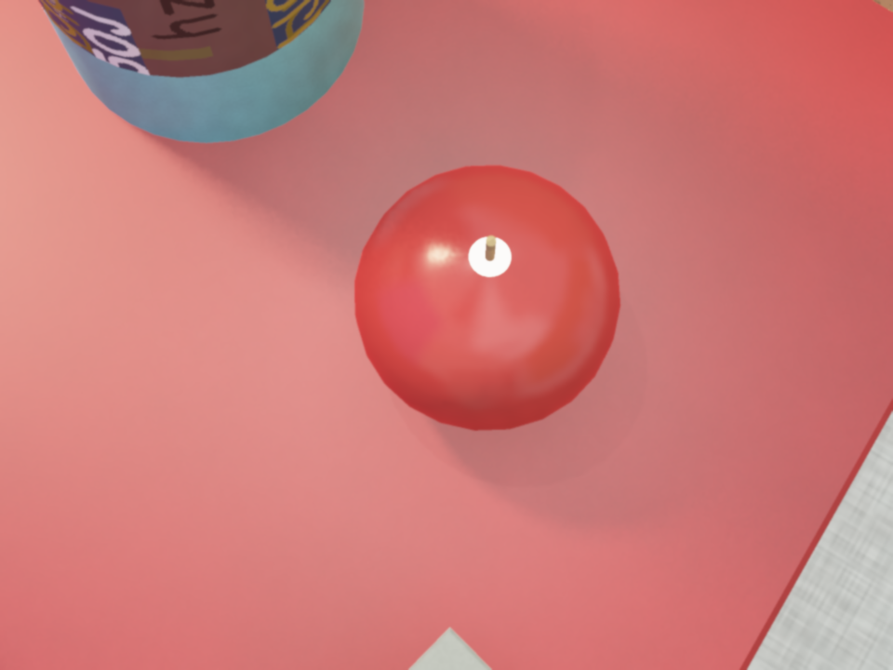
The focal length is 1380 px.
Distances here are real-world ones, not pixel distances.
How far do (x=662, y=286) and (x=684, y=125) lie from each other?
0.05 meters

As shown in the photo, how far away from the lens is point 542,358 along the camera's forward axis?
0.32m

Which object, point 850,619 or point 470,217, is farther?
point 850,619

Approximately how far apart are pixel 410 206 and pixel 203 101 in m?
0.07

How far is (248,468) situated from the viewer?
14.41 inches

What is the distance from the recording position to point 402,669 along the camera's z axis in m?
0.35

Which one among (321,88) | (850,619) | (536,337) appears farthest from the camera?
(850,619)

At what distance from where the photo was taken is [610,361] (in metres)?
0.37

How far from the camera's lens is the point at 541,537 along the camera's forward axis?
361 millimetres

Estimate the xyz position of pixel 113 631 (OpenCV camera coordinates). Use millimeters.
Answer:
(-85, 76, 354)

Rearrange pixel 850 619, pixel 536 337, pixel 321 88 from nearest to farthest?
pixel 536 337
pixel 321 88
pixel 850 619

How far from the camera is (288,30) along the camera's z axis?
1.154 ft

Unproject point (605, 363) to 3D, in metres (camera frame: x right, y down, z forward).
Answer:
(0.043, 0.008, 0.374)

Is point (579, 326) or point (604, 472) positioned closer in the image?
point (579, 326)

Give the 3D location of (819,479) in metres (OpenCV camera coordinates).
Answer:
(0.098, 0.038, 0.365)

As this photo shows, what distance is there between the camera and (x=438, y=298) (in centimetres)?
31.8

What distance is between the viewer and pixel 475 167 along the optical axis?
0.34m

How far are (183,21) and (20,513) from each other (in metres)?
0.14

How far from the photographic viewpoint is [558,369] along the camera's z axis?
12.77 inches

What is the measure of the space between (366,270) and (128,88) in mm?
89

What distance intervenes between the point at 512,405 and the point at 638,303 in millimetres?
69

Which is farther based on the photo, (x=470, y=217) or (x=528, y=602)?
(x=528, y=602)

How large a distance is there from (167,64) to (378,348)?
9.1cm
